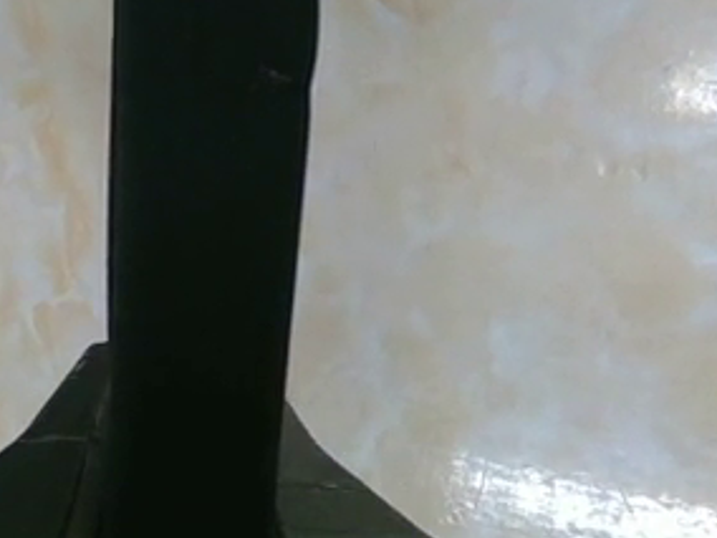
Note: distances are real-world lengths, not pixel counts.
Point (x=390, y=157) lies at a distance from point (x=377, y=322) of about 41 mm.
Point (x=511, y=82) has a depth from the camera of 257 mm.
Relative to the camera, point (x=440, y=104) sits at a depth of 261 mm.
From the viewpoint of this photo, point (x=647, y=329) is 265 mm away.
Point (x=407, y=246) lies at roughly 271 mm from the camera.
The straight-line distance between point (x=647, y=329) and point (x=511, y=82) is 65 mm.
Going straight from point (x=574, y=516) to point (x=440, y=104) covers 105 mm.
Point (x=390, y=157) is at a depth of 267 mm.
